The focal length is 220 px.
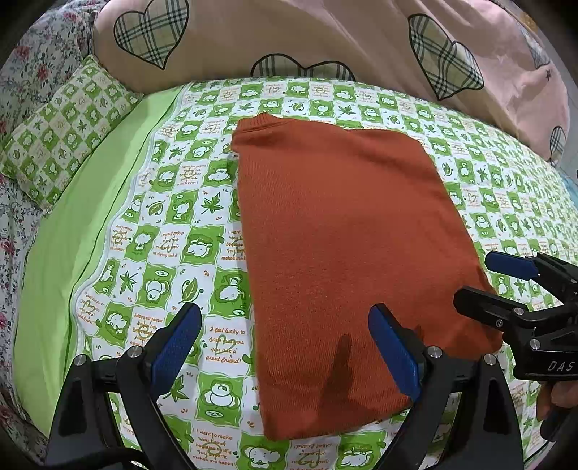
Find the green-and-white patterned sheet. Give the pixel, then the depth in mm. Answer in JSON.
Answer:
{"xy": [173, 231], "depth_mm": 221}

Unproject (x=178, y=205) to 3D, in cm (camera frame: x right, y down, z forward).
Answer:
(-12.5, -4.0, 23.7)

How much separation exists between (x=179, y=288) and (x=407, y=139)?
1.084 feet

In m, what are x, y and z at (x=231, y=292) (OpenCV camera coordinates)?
(-0.047, 0.047, 0.189)

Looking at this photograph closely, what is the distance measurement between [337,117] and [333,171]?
0.470 feet

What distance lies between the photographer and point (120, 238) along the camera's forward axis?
0.217m

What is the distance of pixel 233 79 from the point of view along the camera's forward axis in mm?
362

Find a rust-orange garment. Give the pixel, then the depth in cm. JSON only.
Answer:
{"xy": [343, 246], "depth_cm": 18.4}

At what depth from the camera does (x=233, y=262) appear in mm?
204

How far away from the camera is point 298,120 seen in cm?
25.8

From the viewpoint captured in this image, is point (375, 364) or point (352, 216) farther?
point (352, 216)

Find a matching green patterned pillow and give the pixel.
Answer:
[61,126]

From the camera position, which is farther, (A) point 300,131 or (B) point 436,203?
(A) point 300,131

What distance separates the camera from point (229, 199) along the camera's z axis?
238mm

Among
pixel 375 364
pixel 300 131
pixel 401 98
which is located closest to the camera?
pixel 375 364

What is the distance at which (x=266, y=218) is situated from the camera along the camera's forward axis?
0.651 ft

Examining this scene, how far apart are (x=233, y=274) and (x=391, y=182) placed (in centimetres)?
19.2

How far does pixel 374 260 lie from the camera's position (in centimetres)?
17.6

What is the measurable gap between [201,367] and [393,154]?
1.007 ft

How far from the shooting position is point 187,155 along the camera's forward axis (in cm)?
27.5
